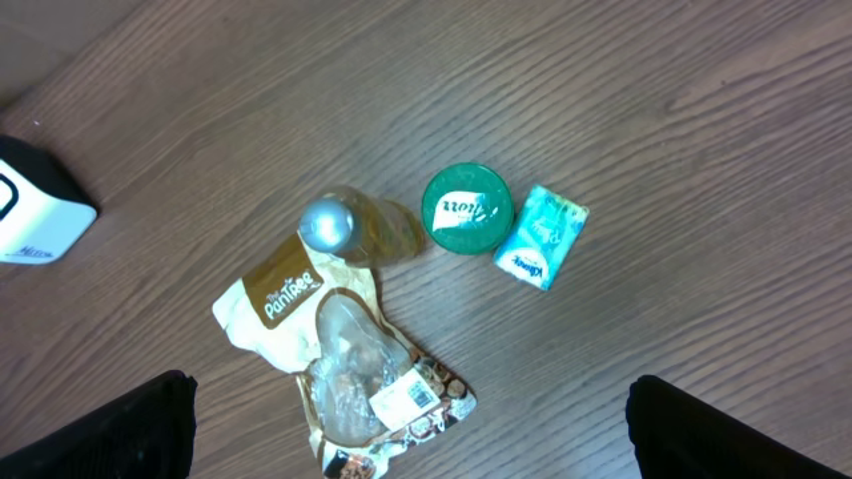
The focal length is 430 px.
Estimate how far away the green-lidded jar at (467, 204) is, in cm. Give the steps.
True size ≈ 6.3 cm
Endpoints: (467, 162), (467, 253)
Size in pixels = 253 − 162 = 91 px
Distance = focal length × true size ÷ size in pixels = 430 × 6.3 ÷ 91 = 29.8 cm
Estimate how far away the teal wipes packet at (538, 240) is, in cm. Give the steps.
True size ≈ 7.4 cm
Endpoints: (518, 278), (562, 198)
Size in pixels = √((562 − 518)² + (278 − 198)²) = 91 px
Distance = focal length × true size ÷ size in pixels = 430 × 7.4 ÷ 91 = 35.0 cm
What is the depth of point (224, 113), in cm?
43.4
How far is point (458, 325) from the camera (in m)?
0.388
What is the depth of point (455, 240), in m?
0.302
